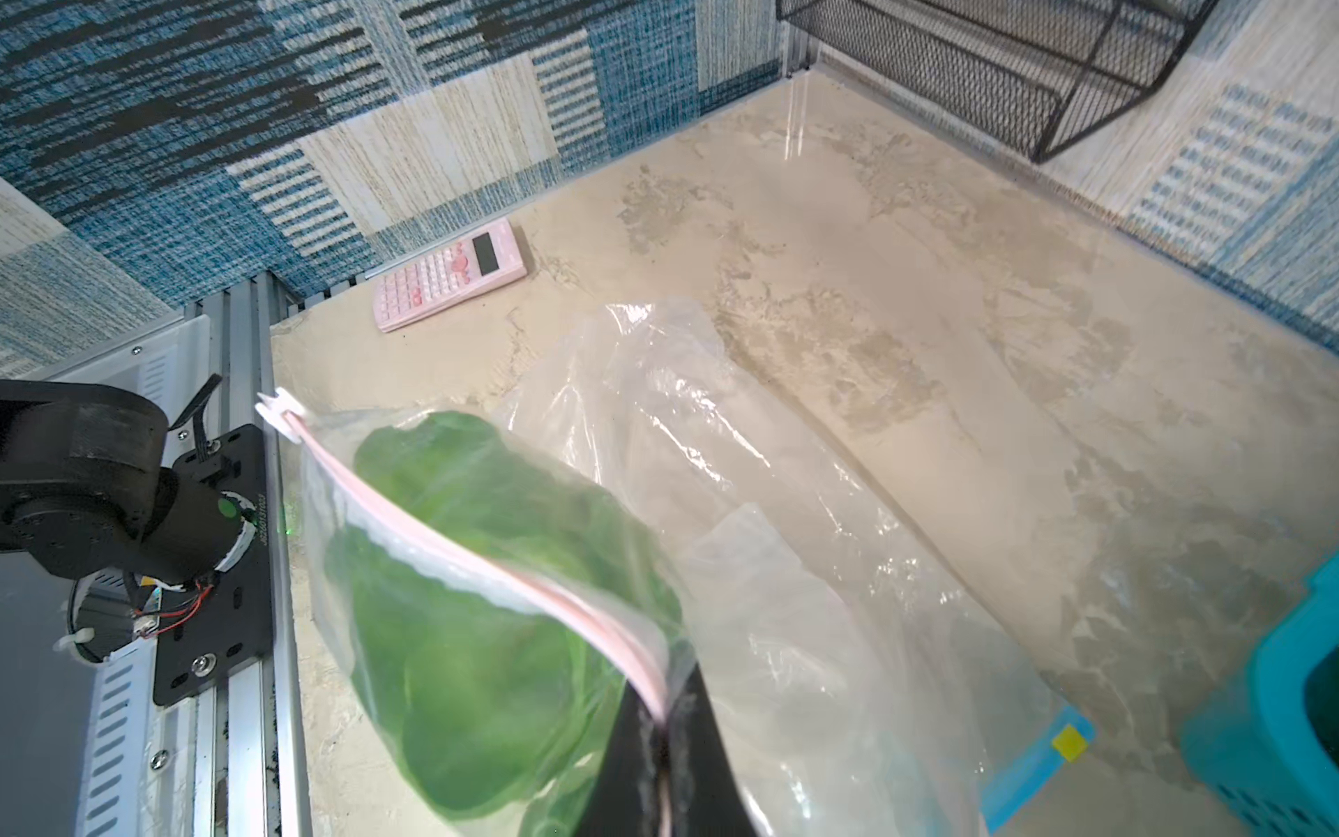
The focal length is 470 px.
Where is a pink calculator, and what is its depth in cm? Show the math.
Pixel: (476, 263)
Edge pixels: (373, 304), (517, 245)
Size in the image = sqrt((517 - 373)^2 + (304 - 245)^2) = 156 px
Actual size ≈ 15.7 cm
Depth = focal length * actual size / size in the image = 470 * 15.7 / 156 = 47.3 cm
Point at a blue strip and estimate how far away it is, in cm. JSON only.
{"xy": [1025, 777], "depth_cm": 23.8}
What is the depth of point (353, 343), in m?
0.46
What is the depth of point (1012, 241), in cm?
42.0
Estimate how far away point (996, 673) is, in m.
0.26
